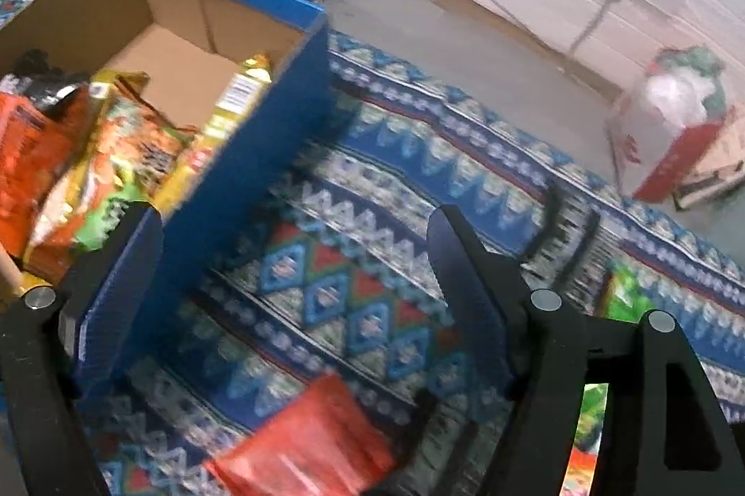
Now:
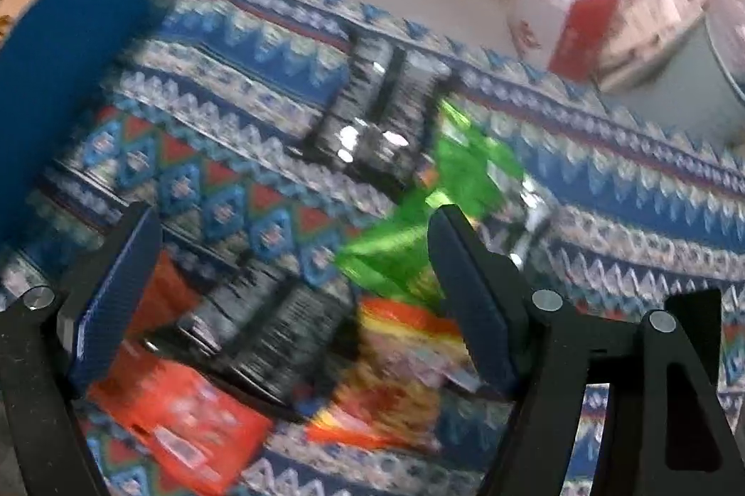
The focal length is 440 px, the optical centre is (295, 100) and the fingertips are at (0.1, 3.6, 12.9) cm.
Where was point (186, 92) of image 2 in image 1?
[384, 225]
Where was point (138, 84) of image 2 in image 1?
[326, 205]
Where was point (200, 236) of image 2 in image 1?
[382, 375]
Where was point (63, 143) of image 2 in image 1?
[227, 255]
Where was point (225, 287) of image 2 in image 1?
[428, 438]
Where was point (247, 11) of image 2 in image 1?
[444, 138]
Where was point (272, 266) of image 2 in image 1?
[454, 410]
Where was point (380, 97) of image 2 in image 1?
[573, 258]
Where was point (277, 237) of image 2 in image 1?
[452, 377]
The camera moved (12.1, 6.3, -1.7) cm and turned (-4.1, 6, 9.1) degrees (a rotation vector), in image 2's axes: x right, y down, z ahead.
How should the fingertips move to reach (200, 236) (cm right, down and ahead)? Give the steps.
Same point in image 1: (382, 375)
Lens distortion: too large to triangulate
Depth ≈ 27.8 cm
Right of the camera ≈ -6.4 cm
Down from the camera ≈ 9.1 cm
From the fingertips = (right, down, depth) - fingertips = (-6.4, 9.1, 27.8) - (0.1, 3.6, 12.9) = (-6.5, 5.5, 14.9) cm
Between the fingers? no
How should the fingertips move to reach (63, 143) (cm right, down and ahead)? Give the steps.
Same point in image 1: (227, 255)
Lens distortion: too large to triangulate
Depth ≈ 31.1 cm
Right of the camera ≈ -18.3 cm
Down from the camera ≈ 3.5 cm
From the fingertips = (right, down, depth) - fingertips = (-18.3, 3.5, 31.1) - (0.1, 3.6, 12.9) = (-18.4, -0.1, 18.2) cm
Between the fingers? no
